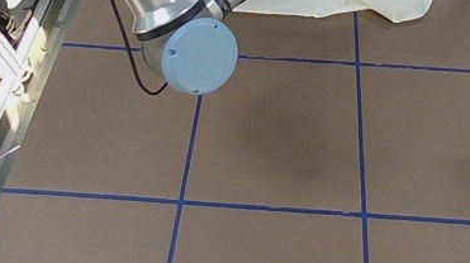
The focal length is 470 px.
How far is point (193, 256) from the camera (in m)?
0.959
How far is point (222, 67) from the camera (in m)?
0.696
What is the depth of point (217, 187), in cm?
104.2
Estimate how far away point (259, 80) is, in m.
1.209
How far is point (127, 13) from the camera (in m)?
1.345
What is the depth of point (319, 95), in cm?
118.4
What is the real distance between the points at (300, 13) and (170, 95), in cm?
43.7
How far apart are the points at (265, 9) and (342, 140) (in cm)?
45.1
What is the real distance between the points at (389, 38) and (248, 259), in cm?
69.4
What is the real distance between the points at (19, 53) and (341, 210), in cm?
173.6
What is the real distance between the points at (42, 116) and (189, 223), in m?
0.463
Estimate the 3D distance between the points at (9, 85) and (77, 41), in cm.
99.3
